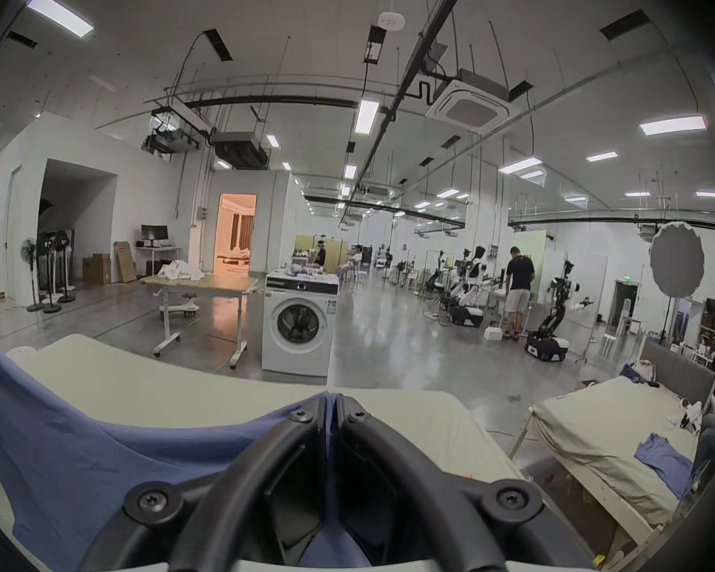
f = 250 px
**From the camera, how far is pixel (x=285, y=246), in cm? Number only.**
694.8

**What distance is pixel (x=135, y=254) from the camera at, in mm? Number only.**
4141

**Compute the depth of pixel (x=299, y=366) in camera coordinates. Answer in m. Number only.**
1.970

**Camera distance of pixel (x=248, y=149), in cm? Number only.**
481.6

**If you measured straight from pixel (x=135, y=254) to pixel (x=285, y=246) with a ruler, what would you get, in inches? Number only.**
162.7

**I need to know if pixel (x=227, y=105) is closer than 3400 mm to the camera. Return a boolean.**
false

